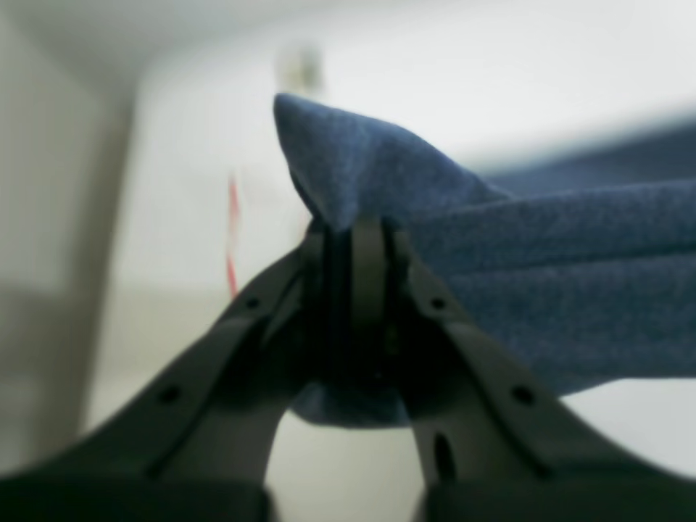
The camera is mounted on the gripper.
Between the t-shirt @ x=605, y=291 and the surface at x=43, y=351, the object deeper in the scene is the surface at x=43, y=351.
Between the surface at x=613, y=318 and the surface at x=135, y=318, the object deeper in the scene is the surface at x=135, y=318.
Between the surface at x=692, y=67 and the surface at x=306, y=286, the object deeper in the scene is the surface at x=692, y=67.
